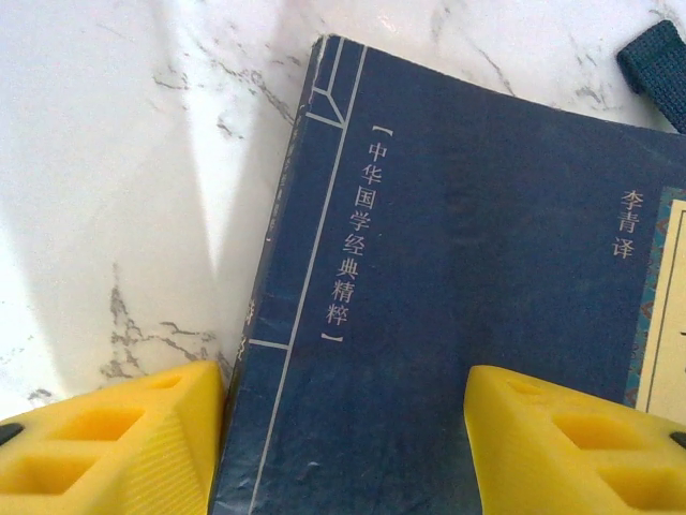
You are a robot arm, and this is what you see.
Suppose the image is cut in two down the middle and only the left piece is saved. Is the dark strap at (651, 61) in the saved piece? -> No.
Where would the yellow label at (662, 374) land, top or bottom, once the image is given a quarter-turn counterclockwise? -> Top.
